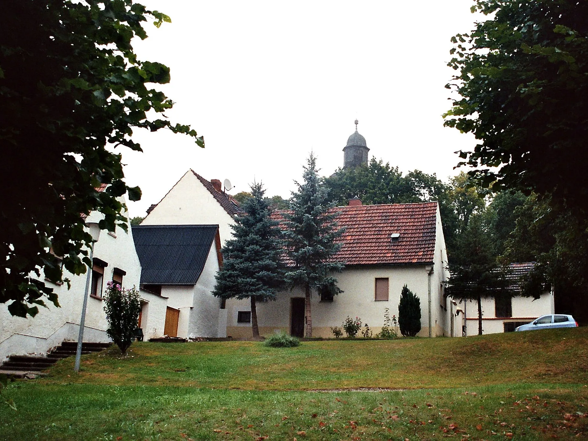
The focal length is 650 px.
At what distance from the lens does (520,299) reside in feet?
144

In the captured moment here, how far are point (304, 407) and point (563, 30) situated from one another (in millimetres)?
7699

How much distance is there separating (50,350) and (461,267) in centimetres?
2066

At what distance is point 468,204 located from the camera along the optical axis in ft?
206

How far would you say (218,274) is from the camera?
3312cm

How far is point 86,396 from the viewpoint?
1333 centimetres

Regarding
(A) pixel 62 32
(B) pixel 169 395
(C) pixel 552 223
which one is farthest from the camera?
(C) pixel 552 223

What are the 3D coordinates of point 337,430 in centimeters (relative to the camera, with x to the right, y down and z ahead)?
(69, 335, 1041)

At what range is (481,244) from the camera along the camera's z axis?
33.8m

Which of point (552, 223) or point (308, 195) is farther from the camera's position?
point (308, 195)

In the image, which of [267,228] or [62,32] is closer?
[62,32]

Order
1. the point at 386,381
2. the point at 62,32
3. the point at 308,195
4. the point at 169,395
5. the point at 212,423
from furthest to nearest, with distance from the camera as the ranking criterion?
1. the point at 308,195
2. the point at 386,381
3. the point at 169,395
4. the point at 212,423
5. the point at 62,32

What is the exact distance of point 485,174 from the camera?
11.4 meters

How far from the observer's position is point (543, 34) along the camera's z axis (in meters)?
10.4

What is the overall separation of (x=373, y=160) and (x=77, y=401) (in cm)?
5813

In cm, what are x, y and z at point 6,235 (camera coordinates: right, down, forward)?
(-241, 13, 552)

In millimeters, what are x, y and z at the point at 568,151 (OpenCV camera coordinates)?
(4074, -1020, 9619)

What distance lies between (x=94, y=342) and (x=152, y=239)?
1072 centimetres

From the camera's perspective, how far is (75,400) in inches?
496

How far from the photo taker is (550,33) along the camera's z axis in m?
10.3

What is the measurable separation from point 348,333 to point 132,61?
86.5ft

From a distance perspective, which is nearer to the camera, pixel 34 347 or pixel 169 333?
pixel 34 347

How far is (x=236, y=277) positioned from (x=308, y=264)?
3660mm
